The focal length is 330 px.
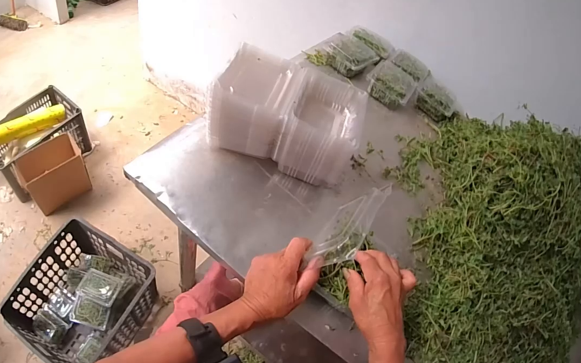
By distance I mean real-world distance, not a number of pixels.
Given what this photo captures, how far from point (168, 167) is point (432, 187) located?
54.0cm

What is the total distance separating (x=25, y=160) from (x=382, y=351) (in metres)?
1.39

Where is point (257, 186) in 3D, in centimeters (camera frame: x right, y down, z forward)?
(-5.6, 0.8, 55.9)

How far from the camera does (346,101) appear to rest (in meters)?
0.55

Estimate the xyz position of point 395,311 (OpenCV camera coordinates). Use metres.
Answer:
(0.137, 0.158, 0.378)

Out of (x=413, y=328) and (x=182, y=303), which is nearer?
(x=413, y=328)

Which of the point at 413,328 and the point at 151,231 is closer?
the point at 413,328

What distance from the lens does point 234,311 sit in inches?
15.41

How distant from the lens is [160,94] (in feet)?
5.77

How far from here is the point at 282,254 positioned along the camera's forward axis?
16.33 inches

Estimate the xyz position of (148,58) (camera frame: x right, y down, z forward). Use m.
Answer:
(-0.759, -0.699, 1.632)

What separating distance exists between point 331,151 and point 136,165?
0.32 m

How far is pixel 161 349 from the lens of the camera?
31.9cm

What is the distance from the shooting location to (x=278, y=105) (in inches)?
19.09

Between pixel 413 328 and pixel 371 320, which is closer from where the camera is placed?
pixel 371 320

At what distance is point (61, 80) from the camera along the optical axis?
5.360ft

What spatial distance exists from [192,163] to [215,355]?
0.31m

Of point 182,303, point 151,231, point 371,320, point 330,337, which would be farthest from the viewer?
point 151,231

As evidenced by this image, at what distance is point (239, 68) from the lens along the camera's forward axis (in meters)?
0.51

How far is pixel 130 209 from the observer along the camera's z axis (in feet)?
4.22

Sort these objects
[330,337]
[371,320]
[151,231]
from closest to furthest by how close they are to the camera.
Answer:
1. [371,320]
2. [330,337]
3. [151,231]

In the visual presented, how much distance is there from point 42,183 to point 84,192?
23.8cm

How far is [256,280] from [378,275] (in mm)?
158
